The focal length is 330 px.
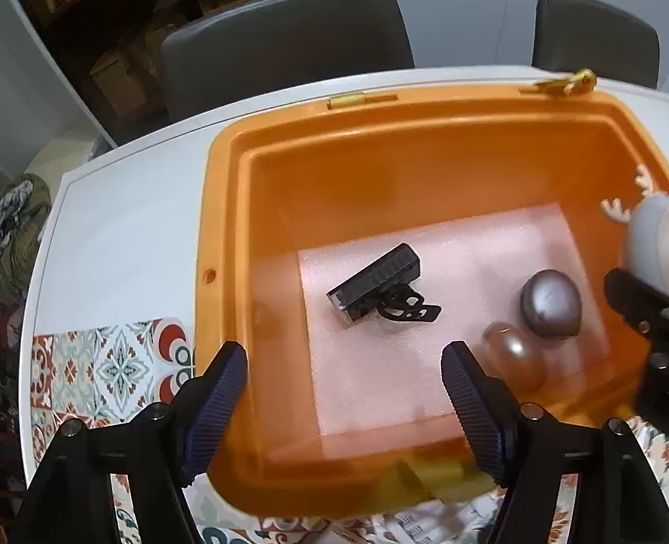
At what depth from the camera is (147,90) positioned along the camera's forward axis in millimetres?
810

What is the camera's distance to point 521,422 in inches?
2.67

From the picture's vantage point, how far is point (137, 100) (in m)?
0.817

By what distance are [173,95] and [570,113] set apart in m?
0.500

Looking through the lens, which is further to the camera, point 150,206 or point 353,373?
point 150,206

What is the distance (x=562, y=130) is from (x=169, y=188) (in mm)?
408

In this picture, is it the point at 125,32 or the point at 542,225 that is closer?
the point at 542,225

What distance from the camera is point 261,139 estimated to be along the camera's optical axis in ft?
0.565

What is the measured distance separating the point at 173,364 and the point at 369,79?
0.417 m

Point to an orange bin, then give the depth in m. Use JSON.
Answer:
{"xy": [226, 241], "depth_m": 0.142}

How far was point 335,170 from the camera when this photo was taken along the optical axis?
0.197 m

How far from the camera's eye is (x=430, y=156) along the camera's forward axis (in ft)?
0.636

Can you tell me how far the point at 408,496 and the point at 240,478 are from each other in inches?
2.33

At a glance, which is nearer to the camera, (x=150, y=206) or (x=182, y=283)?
(x=182, y=283)

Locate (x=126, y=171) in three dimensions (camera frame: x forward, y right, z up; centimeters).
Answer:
(38.9, -30.2, 14.2)

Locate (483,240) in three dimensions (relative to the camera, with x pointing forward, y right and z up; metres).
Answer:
(0.263, 0.129, 0.027)

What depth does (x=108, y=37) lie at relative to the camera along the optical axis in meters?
0.653

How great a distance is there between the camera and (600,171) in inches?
7.39
